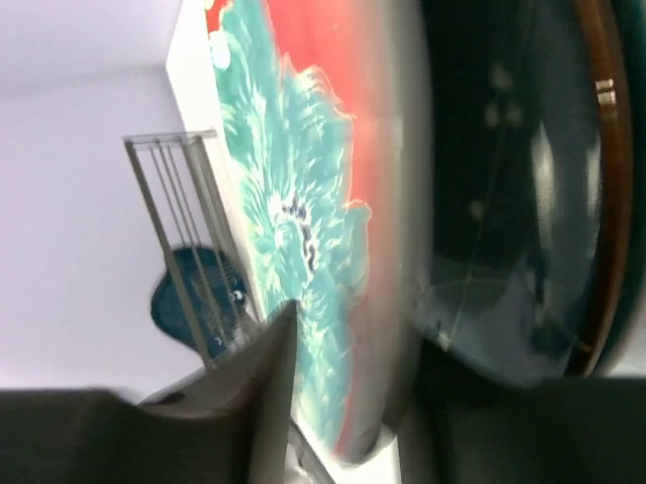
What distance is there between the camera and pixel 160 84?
2.970 feet

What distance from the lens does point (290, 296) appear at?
0.495 feet

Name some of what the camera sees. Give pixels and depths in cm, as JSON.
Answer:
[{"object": "red plate", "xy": [305, 132], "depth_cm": 11.5}]

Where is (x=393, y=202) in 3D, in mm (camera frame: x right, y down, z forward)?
(14, -8, 88)

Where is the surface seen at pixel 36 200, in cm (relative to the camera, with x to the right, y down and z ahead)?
(-53.2, -7.7, 86.3)

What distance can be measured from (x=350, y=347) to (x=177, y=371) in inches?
38.46

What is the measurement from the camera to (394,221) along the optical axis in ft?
0.293

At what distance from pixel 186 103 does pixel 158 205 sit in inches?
7.60

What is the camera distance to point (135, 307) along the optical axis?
95.4 centimetres

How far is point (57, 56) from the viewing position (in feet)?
2.329

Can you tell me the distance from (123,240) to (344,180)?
0.920 m

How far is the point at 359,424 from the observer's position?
0.111m

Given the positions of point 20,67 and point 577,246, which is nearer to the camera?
point 577,246

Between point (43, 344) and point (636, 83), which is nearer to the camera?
point (636, 83)

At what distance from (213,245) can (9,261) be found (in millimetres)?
434

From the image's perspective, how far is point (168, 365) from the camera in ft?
3.239

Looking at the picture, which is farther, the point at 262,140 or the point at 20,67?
the point at 20,67

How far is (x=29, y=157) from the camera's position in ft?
2.785
